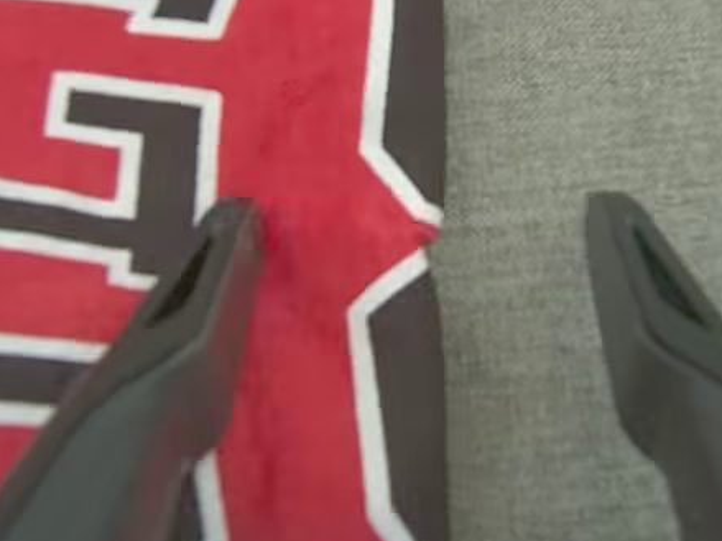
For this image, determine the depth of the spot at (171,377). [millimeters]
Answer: Around 82 millimeters.
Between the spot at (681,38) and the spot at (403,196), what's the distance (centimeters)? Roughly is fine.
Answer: They're about 5 centimeters apart.
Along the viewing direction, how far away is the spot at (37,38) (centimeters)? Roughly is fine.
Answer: The depth is 10 centimeters.
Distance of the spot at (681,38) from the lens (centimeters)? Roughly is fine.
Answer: Somewhere near 12 centimeters.
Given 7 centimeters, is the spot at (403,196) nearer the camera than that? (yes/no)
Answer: no
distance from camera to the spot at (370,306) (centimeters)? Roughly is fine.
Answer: Roughly 10 centimeters.
